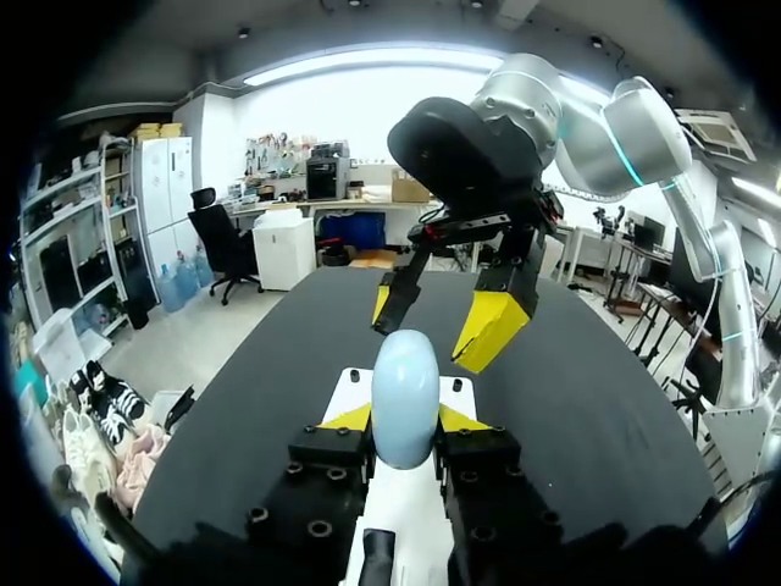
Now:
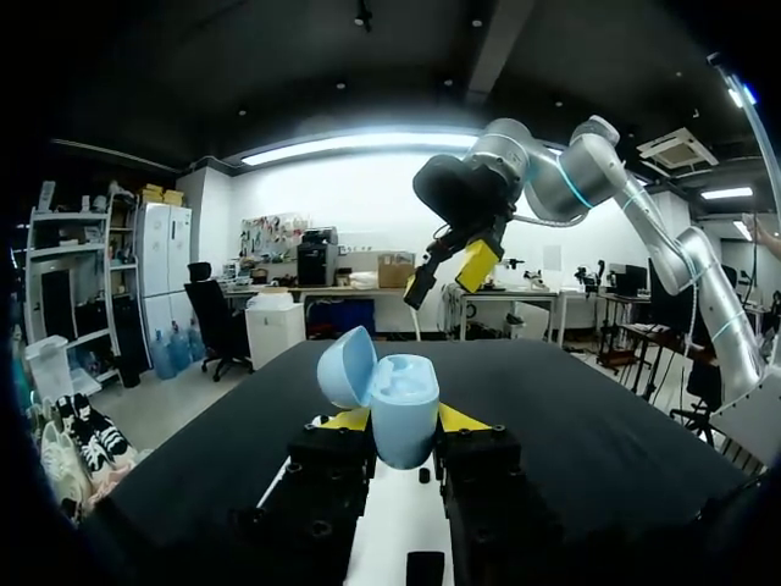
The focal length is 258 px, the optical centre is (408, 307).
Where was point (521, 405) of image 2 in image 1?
[546, 363]
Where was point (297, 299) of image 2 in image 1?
[306, 214]
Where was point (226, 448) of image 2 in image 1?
[252, 414]
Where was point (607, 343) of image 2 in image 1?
[616, 289]
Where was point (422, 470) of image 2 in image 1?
hidden
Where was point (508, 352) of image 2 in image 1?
hidden
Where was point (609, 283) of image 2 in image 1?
[626, 230]
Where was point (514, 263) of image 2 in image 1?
hidden
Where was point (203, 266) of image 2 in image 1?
[206, 192]
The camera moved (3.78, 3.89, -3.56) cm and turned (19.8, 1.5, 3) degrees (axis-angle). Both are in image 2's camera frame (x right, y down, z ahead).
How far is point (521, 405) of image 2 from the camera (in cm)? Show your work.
Match in image 1: (546, 363)
Lens distortion: too large to triangulate
Depth ≈ 33.5 cm
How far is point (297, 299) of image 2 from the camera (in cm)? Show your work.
Match in image 1: (306, 214)
Lens distortion: too large to triangulate
Depth ≈ 262.9 cm
